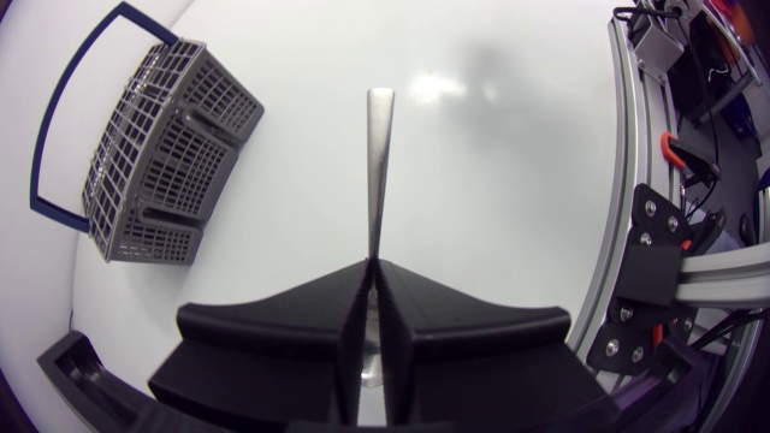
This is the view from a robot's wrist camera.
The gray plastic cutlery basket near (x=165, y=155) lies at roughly 0.19 m from the camera.
